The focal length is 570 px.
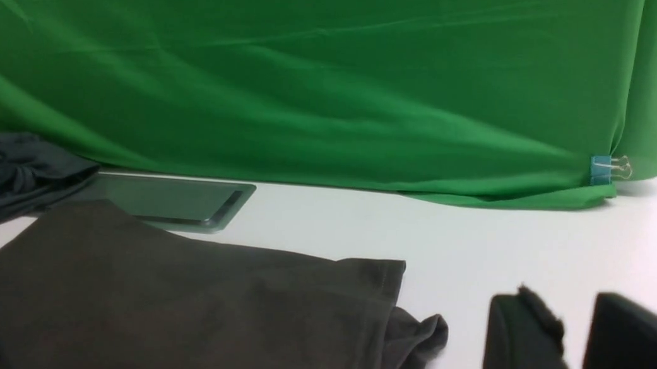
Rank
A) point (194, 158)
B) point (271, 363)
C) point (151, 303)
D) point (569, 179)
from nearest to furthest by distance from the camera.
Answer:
1. point (271, 363)
2. point (151, 303)
3. point (569, 179)
4. point (194, 158)

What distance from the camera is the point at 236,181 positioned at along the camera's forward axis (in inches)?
29.29

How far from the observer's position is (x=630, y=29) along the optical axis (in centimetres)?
56.2

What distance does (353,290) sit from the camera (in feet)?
1.61

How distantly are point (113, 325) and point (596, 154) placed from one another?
504mm

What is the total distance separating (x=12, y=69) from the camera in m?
0.77

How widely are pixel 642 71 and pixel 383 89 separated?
272mm

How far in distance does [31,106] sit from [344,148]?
1.409 ft

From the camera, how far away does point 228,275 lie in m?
0.54

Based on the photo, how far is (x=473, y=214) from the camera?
0.63 metres

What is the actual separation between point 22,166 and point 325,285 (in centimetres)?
41.7

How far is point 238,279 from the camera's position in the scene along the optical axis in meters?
0.48

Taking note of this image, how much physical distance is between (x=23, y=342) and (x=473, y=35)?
19.37 inches

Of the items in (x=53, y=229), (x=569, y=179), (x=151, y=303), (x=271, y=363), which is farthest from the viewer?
(x=569, y=179)

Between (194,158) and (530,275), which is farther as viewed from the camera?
(194,158)

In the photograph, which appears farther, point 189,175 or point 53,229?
point 189,175

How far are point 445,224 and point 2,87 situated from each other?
60.9cm

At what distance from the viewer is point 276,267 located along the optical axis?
54.0cm

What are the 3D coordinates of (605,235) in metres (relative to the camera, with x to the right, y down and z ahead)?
(0.280, 0.052, 0.572)

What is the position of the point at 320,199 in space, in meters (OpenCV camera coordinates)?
(-0.009, 0.018, 0.684)

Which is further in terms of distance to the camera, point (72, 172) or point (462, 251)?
point (72, 172)

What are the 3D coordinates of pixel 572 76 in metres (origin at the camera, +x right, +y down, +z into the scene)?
(0.254, -0.112, 0.590)

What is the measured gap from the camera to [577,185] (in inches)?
24.82
